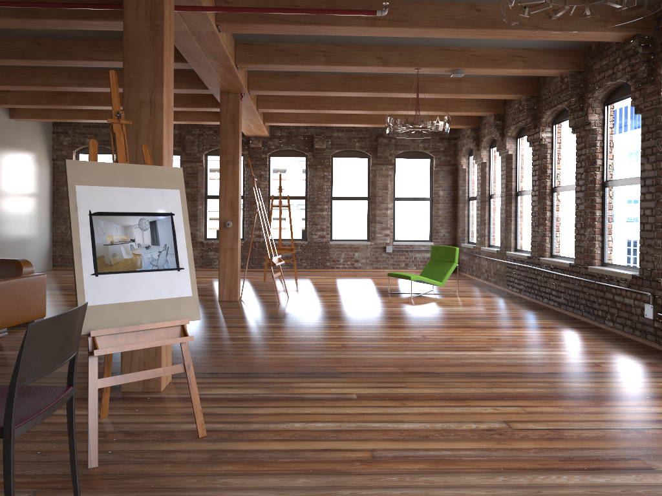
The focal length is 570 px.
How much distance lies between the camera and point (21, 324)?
6.53 m

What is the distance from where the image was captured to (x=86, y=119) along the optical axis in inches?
443

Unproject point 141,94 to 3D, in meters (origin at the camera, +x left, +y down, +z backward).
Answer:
(1.34, -0.90, -4.06)

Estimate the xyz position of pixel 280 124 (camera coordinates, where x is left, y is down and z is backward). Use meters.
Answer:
(1.02, -1.96, -11.55)

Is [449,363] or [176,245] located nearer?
[176,245]

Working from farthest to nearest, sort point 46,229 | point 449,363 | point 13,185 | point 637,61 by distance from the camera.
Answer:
1. point 46,229
2. point 13,185
3. point 637,61
4. point 449,363

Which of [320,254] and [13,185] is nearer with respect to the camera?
[13,185]

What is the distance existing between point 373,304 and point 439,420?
15.5ft

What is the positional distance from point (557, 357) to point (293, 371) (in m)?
2.44

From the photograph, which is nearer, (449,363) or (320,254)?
(449,363)

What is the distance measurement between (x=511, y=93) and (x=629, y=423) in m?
6.05

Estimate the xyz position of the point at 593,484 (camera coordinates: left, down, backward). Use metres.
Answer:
(-1.25, 1.26, -2.73)

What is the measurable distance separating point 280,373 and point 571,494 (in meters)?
2.48

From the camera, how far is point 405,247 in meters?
13.4

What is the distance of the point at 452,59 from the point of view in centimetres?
710

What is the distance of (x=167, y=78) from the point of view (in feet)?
13.7

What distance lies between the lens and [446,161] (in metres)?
13.4

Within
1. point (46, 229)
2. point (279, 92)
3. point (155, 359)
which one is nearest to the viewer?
point (155, 359)

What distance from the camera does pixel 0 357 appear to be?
503 centimetres

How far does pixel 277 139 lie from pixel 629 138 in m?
8.22

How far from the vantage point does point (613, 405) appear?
12.8ft

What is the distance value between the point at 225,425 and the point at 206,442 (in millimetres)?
276

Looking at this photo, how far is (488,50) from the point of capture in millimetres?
7112
